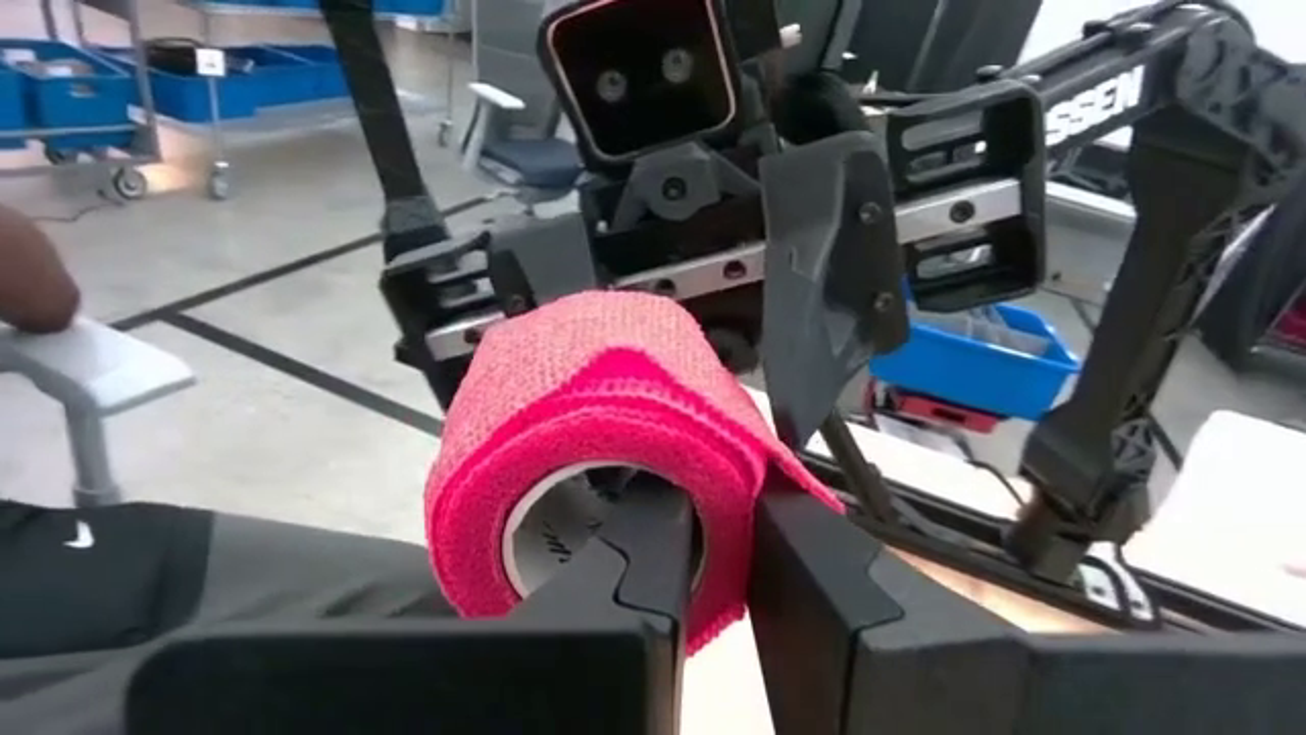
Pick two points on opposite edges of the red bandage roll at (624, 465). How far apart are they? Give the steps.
Real span ≈ 5.5 cm
Endpoints: (451, 602), (735, 379)
Apparent span = √((735 − 451)² + (602 − 379)²) = 361 px
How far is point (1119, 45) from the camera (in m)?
0.302
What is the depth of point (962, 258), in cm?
18.2
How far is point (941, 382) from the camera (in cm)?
188.7
